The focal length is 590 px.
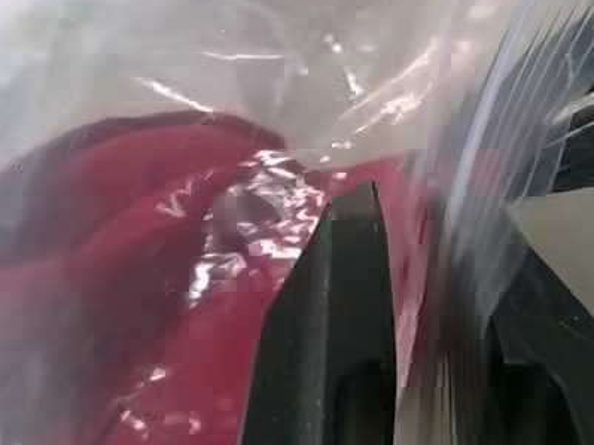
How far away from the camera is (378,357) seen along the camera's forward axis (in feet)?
0.206

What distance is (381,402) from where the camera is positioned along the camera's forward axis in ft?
0.211

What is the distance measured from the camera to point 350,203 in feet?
0.282

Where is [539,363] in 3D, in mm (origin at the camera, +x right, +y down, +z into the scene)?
(26, 15, 61)

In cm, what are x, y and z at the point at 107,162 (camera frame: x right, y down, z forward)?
(-5.0, -1.6, 16.2)

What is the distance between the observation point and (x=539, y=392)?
0.061m

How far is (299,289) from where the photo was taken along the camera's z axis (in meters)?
0.072

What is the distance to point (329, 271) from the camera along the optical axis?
0.235 feet

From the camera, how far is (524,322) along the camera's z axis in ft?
0.213

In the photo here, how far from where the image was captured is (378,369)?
63mm

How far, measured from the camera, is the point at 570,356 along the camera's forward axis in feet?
0.203
